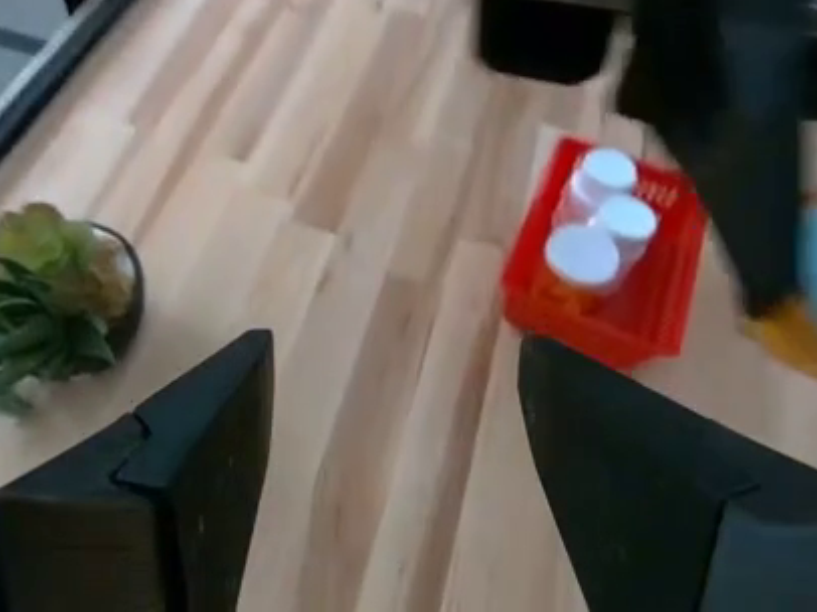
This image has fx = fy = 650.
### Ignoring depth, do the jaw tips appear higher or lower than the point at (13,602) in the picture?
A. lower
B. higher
B.

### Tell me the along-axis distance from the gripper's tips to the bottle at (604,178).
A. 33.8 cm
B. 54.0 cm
A.

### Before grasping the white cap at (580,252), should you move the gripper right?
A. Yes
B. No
A.

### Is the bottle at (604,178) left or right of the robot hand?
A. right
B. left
A.

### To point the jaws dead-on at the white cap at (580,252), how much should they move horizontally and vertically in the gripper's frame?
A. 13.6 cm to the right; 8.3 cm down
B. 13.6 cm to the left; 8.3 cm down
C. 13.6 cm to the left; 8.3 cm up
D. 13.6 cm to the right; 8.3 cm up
A.

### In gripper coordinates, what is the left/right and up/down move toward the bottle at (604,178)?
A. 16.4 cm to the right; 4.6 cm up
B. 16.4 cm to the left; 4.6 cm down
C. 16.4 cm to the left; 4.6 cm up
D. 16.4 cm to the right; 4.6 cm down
D.

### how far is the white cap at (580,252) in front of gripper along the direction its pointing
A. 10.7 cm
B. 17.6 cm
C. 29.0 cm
C.

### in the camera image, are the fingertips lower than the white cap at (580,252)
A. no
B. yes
B.

